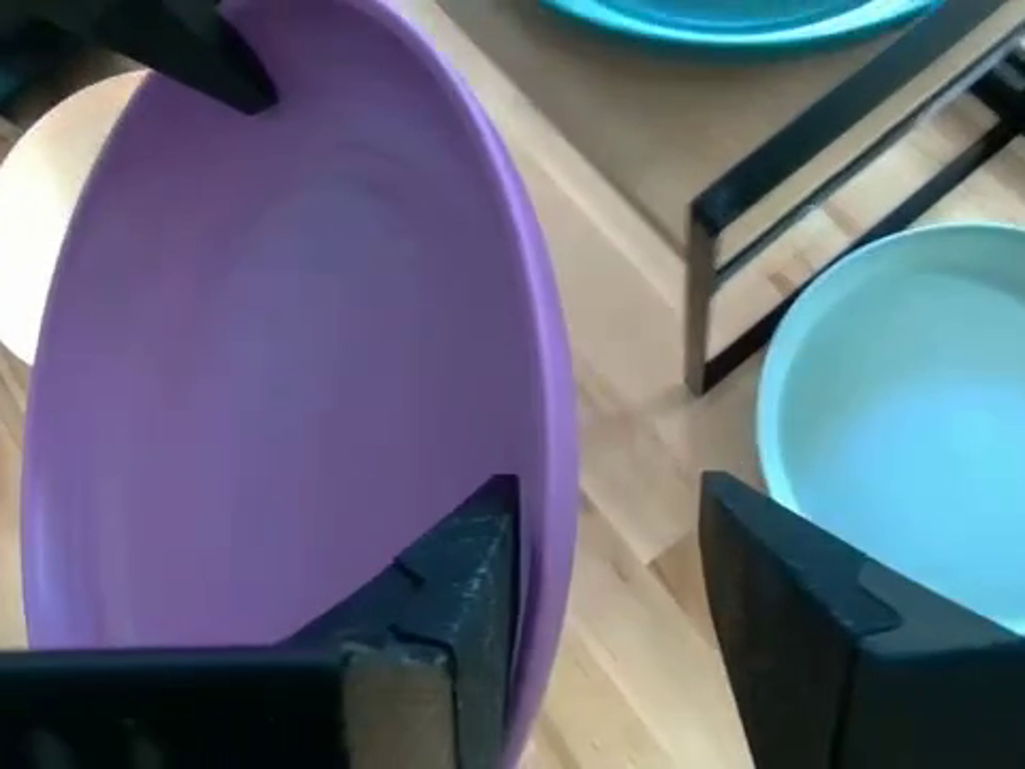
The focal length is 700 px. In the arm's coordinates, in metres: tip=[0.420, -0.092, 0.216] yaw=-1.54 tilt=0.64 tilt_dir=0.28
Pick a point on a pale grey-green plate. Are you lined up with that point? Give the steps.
Pale grey-green plate: pixel (966, 428)
Where the gripper would land, going straight down: (665, 548)
Gap right in the picture ~ 0.136 m
Gap up in the picture ~ 0.052 m
Picture right, in the arm's axes = (cos(yaw), sin(yaw)) = (cos(-1.54), sin(-1.54)) = (0.031, -1.000)
Picture up, in the arm's axes = (-sin(yaw), cos(yaw)) = (1.000, 0.031)
Move = gap right * picture right + gap up * picture up = 0.136 * (0.031, -1.000) + 0.052 * (1.000, 0.031) = (0.056, -0.134) m
Goal = tip + move = (0.420, -0.092) + (0.056, -0.134) = (0.476, -0.226) m
Length of the move = sqrt(0.056**2 + (-0.134)**2) = 0.145 m
Lined up (within 0.02 m)? 0.145 >= 0.02, so no
